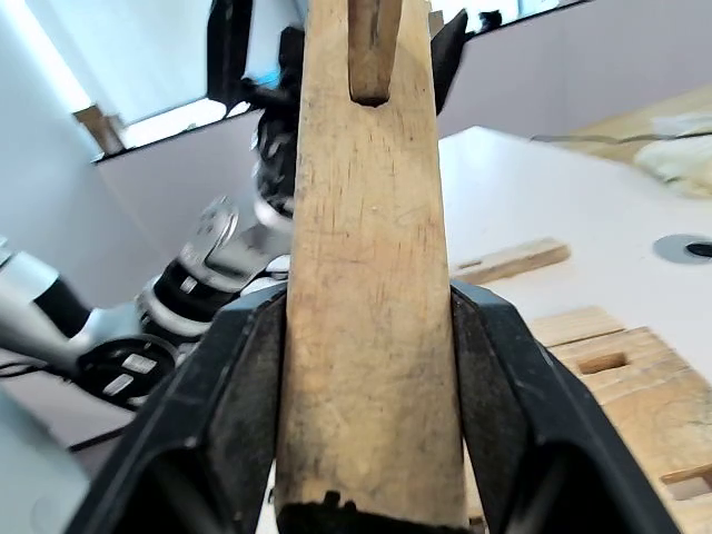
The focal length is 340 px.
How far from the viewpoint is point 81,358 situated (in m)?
0.293

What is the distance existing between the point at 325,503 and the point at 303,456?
0.010m

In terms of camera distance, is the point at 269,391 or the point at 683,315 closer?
the point at 269,391

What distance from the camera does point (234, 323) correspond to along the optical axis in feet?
0.227

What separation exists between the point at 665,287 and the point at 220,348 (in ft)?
1.392

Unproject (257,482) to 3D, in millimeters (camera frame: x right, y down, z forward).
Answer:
(-20, 39, 66)

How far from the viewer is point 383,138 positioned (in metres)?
0.101

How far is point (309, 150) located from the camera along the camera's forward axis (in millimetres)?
101

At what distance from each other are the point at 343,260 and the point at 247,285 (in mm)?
238

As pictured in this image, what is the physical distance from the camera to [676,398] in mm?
223

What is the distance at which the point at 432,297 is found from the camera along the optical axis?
0.280ft

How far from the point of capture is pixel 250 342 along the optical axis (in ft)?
0.215

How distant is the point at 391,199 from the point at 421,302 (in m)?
0.031

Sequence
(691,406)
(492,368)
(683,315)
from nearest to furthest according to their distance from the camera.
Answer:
(492,368) < (691,406) < (683,315)

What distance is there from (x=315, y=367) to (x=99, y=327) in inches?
12.46

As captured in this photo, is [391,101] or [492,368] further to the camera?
[391,101]

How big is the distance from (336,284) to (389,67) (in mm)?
64

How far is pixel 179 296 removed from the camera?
0.973 feet

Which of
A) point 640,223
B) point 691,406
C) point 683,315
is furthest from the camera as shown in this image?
point 640,223

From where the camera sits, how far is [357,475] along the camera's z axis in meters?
0.072

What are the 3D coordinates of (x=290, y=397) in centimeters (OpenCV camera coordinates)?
(-1.6, 2.7, 7.8)

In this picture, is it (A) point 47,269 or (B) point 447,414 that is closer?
(B) point 447,414

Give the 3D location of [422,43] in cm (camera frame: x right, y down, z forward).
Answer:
(2.0, -7.7, 11.1)
